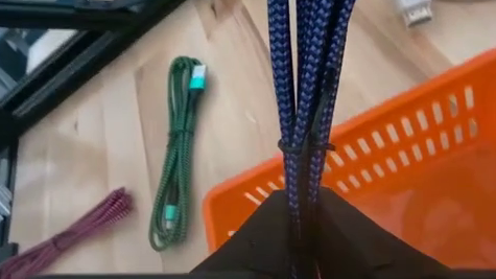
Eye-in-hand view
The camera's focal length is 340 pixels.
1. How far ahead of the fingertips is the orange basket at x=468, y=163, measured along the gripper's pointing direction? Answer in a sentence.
The axial distance from the jaws to the orange basket is 6.0 centimetres.
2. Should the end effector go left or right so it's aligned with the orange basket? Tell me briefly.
Measured against the claw, the orange basket lies right.
